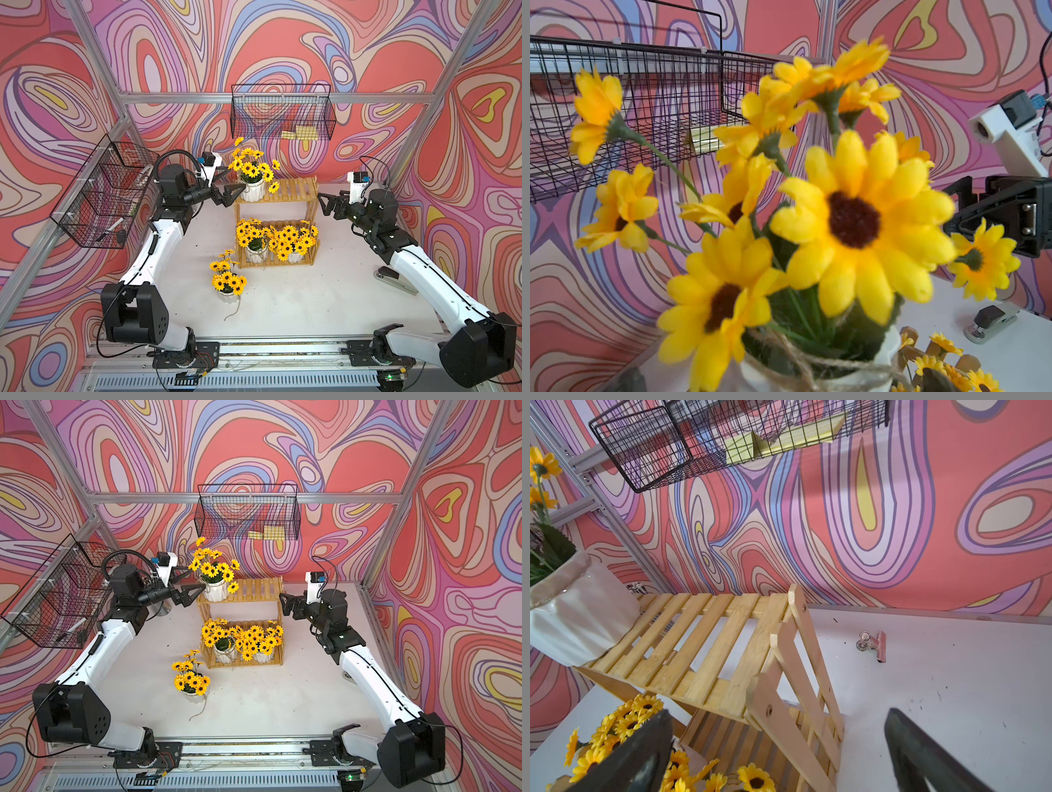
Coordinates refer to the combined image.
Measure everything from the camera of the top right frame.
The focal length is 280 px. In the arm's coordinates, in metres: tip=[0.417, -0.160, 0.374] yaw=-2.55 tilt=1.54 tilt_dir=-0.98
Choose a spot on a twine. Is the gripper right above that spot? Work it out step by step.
Twine: pixel (808, 383)
Where the gripper would land: (777, 387)
Gap right in the picture ≈ 0.010 m
Gap up in the picture ≈ -0.001 m
Picture right, in the arm's axes = (cos(yaw), sin(yaw)) = (cos(-2.55), sin(-2.55)) = (-0.830, -0.558)
Picture up, in the arm's axes = (-sin(yaw), cos(yaw)) = (0.558, -0.830)
Move = gap right × picture right + gap up × picture up = 0.010 × (-0.830, -0.558) + (-0.001) × (0.558, -0.830) = (-0.009, -0.005) m
New position = tip + move = (0.417, -0.160) + (-0.009, -0.005) = (0.408, -0.165) m
Distance to move = √((-0.009)² + (-0.005)²) = 0.010 m
Lined up (within 0.02 m)? 0.010 < 0.02, so yes
